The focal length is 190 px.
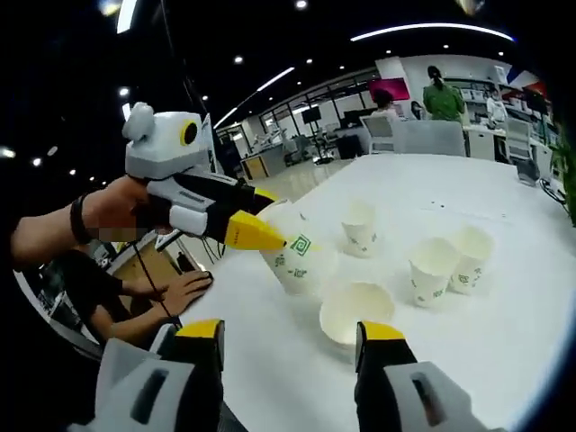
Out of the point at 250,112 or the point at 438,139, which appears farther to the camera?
the point at 250,112

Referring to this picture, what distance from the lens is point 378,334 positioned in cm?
8.1

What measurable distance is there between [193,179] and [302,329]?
0.258m

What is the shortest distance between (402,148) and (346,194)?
2.029ft

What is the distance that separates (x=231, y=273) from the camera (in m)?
0.459

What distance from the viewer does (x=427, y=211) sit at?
39.1cm

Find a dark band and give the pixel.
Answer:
(79,219)

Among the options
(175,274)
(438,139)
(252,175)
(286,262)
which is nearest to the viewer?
(286,262)

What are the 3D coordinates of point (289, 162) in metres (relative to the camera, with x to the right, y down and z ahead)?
(0.003, -1.783, 4.792)

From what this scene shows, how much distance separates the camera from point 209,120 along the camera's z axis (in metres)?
0.427

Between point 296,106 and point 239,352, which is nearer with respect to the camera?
point 239,352

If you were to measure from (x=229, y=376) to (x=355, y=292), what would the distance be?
0.749ft

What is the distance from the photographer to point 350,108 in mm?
4120

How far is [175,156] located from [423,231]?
0.451 m

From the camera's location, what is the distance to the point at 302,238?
6.38 inches

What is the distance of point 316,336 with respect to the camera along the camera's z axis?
24.5 cm

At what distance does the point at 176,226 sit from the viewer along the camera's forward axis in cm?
13.5

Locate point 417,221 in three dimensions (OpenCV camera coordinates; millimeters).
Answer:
(303, -19, 375)
